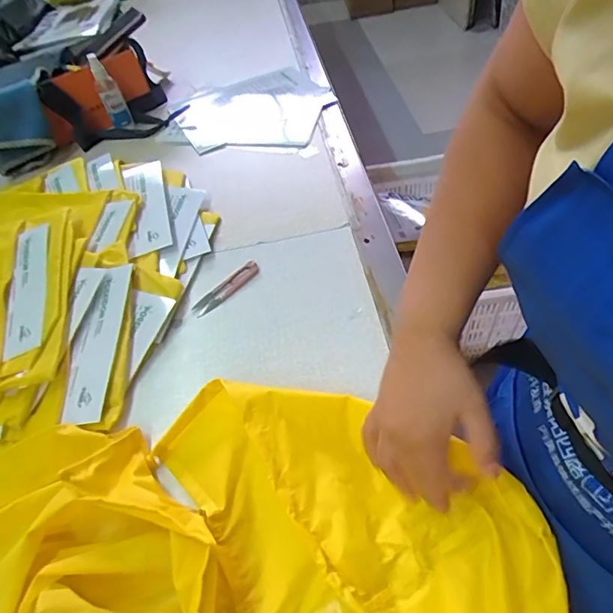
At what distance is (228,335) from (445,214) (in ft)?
0.972

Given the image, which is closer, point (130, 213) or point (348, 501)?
point (348, 501)

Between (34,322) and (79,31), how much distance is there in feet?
2.835

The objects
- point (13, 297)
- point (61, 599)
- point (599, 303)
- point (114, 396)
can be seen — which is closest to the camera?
point (599, 303)

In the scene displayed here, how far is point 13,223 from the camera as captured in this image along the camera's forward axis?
0.685 metres

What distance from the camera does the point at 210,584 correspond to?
346 mm

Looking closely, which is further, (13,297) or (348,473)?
(13,297)

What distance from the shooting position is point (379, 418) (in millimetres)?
393

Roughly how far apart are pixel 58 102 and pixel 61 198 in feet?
0.739

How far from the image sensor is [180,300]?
0.589m

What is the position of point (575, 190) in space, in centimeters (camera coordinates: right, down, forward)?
(11.3, -4.8, 19.5)

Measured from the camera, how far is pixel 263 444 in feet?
1.388

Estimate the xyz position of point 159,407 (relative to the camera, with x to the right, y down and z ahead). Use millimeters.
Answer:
(-158, 109, 504)

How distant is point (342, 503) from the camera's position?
1.337ft

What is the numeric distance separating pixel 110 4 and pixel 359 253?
1.157 metres

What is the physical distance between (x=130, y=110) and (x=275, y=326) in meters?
0.597

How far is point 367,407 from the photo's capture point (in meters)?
0.454

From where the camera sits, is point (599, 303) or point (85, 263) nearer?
point (599, 303)

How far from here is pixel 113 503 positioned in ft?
1.298

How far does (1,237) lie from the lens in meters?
0.658

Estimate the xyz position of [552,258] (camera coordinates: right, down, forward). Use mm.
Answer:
(112, -22, 212)

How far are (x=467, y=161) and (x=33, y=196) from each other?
65.9cm

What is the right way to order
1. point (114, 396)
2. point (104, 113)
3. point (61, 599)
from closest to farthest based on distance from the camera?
point (61, 599)
point (114, 396)
point (104, 113)
